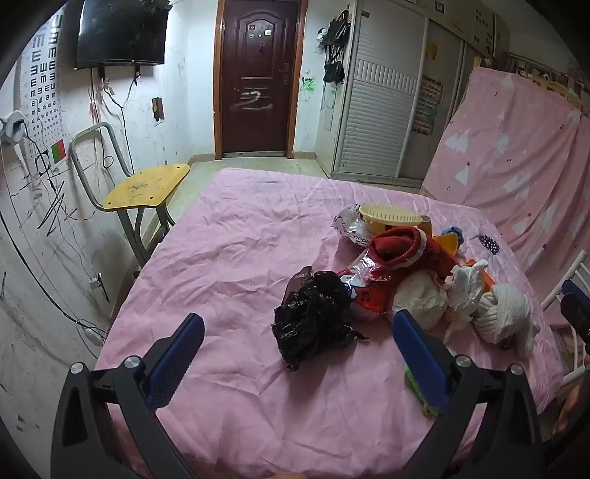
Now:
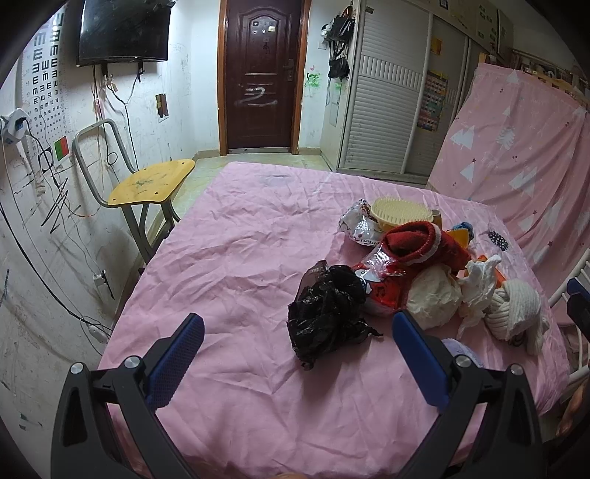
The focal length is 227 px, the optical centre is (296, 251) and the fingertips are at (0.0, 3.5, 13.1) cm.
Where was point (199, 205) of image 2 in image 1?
[192, 211]
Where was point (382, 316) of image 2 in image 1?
[367, 320]
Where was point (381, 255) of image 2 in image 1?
[367, 260]
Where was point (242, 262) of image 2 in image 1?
[233, 267]
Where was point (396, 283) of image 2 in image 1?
[381, 288]
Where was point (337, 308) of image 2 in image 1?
[321, 313]
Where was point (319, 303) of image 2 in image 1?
[304, 307]
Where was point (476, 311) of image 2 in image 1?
[462, 316]
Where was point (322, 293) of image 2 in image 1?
[307, 298]
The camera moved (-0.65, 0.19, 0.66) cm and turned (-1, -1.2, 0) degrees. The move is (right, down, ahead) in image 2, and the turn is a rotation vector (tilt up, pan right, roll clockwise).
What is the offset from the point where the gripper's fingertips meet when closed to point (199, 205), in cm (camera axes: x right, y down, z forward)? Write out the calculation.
Match in image 1: (192, 211)
Lens distortion: small
With the camera's turn undone = (192, 211) rotated by (1, 1.2, 0) degrees = (197, 207)
Shift in x = 197 − 199 = -2 px, too small to triangulate
Estimated depth ≈ 27.7 cm
Right of the camera ≈ -12.9 cm
Down from the camera ≈ -6.1 cm
From the fingertips = (right, down, depth) − fingertips = (-12.9, -6.1, 27.7) − (0.0, 3.5, 13.1) = (-12.9, -9.6, 14.6) cm
If I closed now, would that point be between the fingertips? no
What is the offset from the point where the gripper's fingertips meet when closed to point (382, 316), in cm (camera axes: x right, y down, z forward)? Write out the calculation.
Match in image 1: (367, 320)
Lens distortion: too large to triangulate
Estimated depth ≈ 16.8 cm
Right of the camera ≈ 6.9 cm
Down from the camera ≈ 5.2 cm
From the fingertips = (right, down, depth) − fingertips = (6.9, 5.2, 16.8) − (0.0, 3.5, 13.1) = (6.9, 1.7, 3.7) cm
If I closed now, would that point be between the fingertips? no
